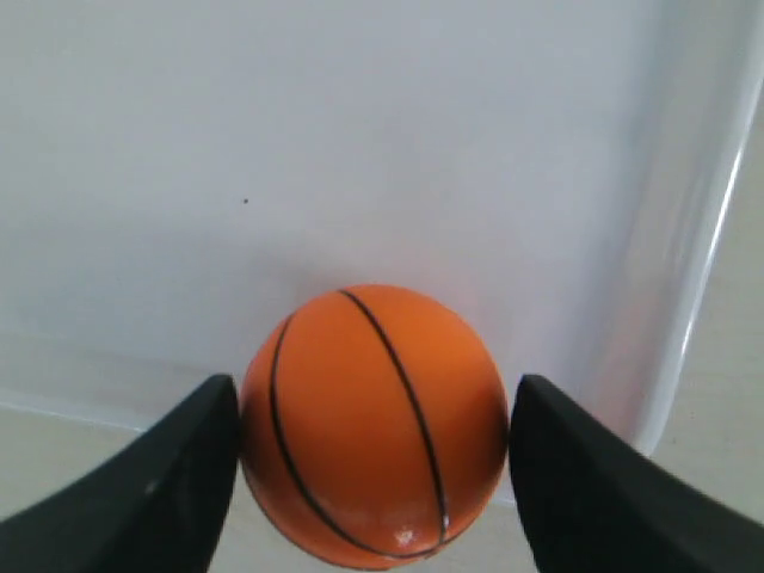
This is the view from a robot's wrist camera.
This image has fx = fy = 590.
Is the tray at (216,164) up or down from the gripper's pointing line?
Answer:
up
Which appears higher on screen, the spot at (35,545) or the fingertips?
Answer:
the fingertips
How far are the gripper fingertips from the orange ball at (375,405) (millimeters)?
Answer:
approx. 17 millimeters
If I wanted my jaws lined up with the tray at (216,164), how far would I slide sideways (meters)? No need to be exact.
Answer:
0.04 meters to the left
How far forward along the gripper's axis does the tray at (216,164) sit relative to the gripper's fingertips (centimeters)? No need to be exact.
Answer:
approx. 5 centimeters
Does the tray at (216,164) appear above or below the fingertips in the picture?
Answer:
above
